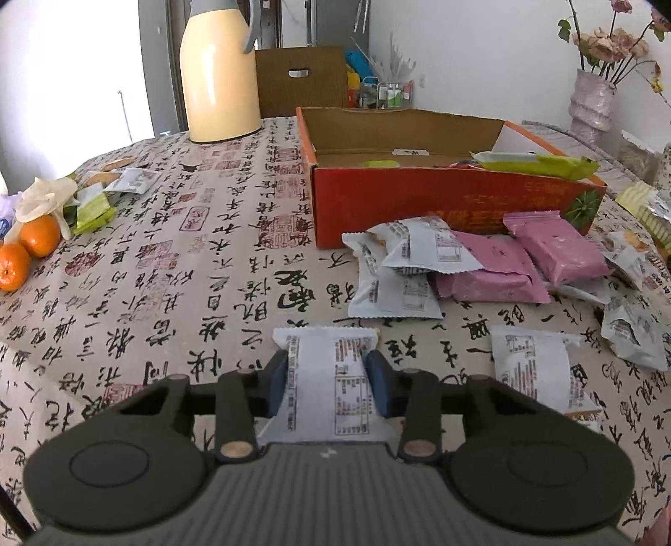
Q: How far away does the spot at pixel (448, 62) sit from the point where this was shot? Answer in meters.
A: About 1.325 meters.
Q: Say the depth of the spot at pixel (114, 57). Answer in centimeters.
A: About 159.9 centimeters.
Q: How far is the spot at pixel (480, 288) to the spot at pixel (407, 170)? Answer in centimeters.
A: About 9.6 centimeters.
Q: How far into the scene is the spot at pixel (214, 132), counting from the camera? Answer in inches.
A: About 18.9 inches.
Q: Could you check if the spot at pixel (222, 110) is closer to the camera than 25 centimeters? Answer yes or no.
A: No.
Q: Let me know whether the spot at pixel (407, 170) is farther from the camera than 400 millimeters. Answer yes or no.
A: No.
